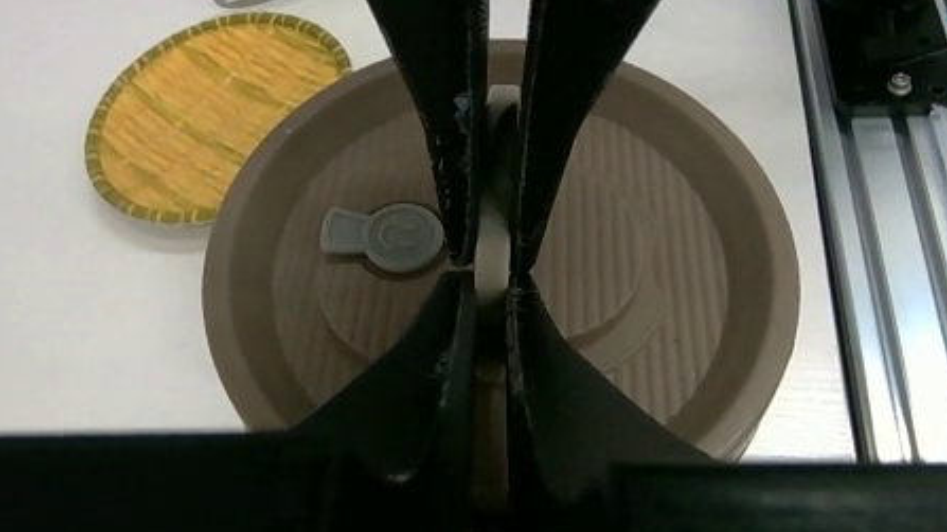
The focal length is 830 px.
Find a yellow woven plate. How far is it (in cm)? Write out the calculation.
Position in the image: (185, 113)
Edge pixels: (113, 204), (286, 15)
Size in the image = √((286 - 113)² + (204 - 15)²) = 256 px
True size ≈ 17.5 cm
Depth = focal length × true size / size in the image = 830 × 17.5 / 256 = 56.7 cm
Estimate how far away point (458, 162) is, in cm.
11.8
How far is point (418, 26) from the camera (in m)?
0.097
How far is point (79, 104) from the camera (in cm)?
58.4
